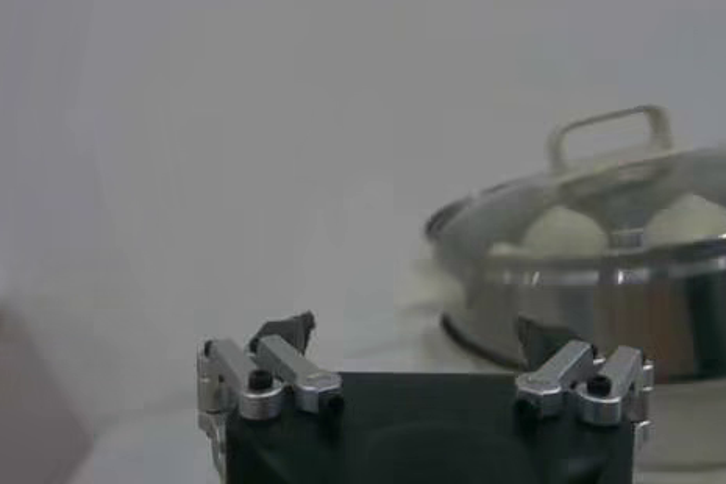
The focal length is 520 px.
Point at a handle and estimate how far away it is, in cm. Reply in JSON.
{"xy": [651, 111], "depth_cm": 71.3}
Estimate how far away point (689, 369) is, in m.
0.28
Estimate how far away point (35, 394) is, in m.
0.65
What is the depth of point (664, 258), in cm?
26.9
